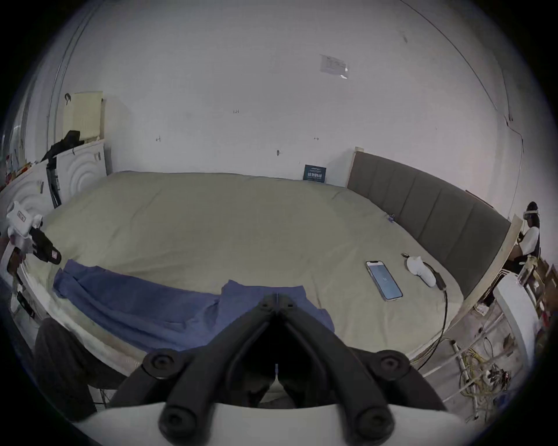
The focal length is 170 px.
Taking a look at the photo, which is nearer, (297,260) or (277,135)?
(297,260)

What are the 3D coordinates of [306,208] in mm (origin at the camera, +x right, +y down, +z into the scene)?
(121, -66, 718)

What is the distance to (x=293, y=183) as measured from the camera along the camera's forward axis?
1071 millimetres

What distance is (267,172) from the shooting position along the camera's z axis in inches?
47.75

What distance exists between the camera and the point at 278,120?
3.387 ft

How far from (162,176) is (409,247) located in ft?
4.711

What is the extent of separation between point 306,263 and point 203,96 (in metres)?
1.269

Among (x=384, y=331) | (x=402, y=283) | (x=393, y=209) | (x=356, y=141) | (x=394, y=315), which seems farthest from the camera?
(x=356, y=141)

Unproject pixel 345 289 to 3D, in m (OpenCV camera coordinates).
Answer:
(0.159, 0.158, 0.352)

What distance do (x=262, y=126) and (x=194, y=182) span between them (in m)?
0.617

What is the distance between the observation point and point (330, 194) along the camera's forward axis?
931mm

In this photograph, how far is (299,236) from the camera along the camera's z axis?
20.33 inches

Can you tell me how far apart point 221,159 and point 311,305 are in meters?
1.158

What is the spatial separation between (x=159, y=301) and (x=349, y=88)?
1565 millimetres

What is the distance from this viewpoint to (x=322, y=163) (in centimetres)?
121.2

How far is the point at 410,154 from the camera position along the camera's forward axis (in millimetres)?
1190

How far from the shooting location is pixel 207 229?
0.481 meters

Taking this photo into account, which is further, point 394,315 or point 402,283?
point 402,283

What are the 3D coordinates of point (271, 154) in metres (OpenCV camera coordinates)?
(-0.059, -0.512, 1.149)

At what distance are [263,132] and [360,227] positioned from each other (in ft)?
3.019

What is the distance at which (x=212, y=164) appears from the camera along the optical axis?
3.718 ft

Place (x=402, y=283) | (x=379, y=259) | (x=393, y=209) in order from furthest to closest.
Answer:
(x=393, y=209), (x=379, y=259), (x=402, y=283)

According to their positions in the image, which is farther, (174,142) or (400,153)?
(400,153)
